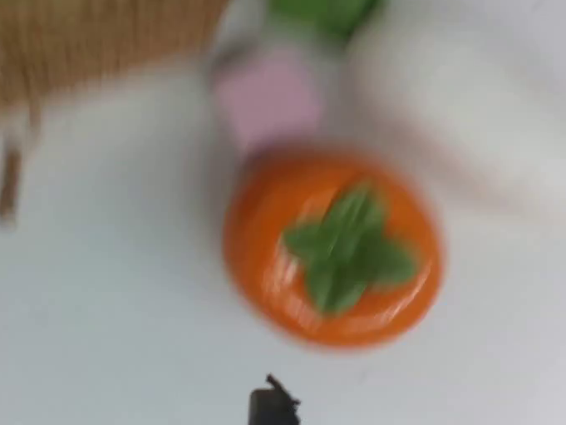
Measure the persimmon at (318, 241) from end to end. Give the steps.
Actual size ≈ 8.0 cm
Edges: (232, 203), (436, 293)
Apparent size = √((436 - 232)² + (293 - 203)²) = 223 px
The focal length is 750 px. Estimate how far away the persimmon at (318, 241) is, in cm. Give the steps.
Depth = focal length × actual size / apparent size = 750 × 8.0 / 223 = 26.9 cm
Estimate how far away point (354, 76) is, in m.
0.330
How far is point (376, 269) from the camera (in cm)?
25.7
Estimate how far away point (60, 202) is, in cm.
32.7
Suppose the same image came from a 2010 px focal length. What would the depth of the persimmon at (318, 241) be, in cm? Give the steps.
Depth = focal length × actual size / apparent size = 2010 × 8.0 / 223 = 72.1 cm
